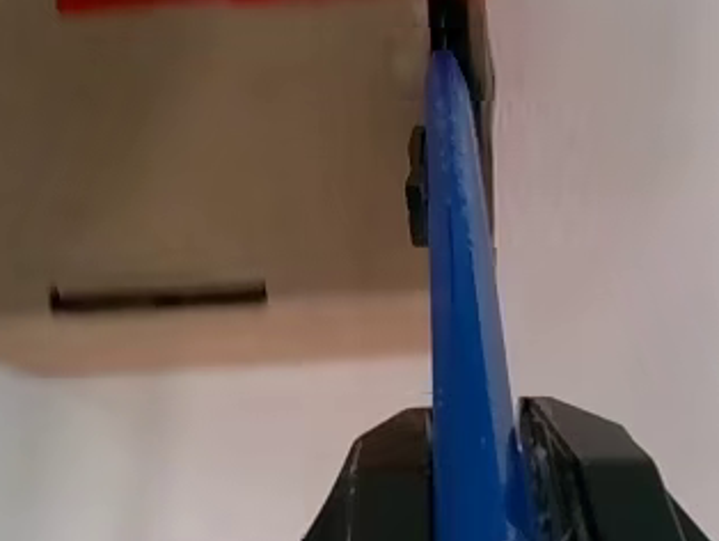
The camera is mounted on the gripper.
Q1. What is the true 3D distance from the surface at (156, 393) to the surface at (452, 473)?
(A) 137 mm (B) 74 mm (C) 475 mm (D) 255 mm
A1. (A) 137 mm

Q2. Work out how much farther the surface at (133, 221) lies from the camera than the surface at (500, 480) does.
(A) 67 mm (B) 40 mm (C) 24 mm (D) 114 mm
A2. (A) 67 mm

Q3. I need to know: is the surface at (156, 393) over 320 mm from the camera?
(A) No (B) Yes
A3. (A) No

Q4. Range to the surface at (452, 473)?
(A) 37 mm (B) 131 mm (C) 70 mm (D) 244 mm
A4. (C) 70 mm

